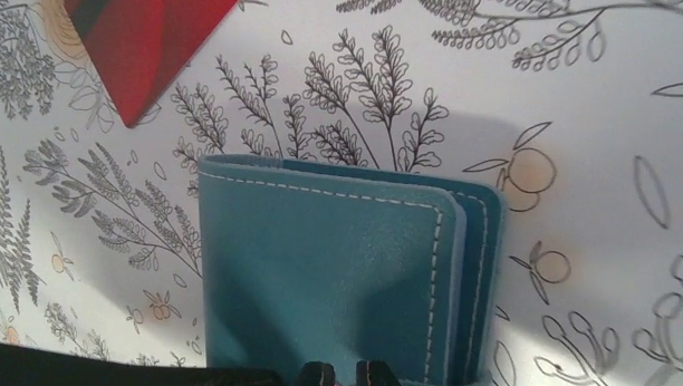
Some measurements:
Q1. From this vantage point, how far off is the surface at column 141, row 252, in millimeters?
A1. 168 millimeters

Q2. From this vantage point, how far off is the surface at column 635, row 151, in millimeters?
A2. 88 millimeters

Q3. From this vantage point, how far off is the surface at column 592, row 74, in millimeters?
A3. 90 millimeters

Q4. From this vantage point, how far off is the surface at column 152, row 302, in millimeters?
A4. 169 millimeters

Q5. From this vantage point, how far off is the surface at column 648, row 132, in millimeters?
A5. 87 millimeters

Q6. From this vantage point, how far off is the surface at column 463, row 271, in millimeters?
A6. 94 millimeters

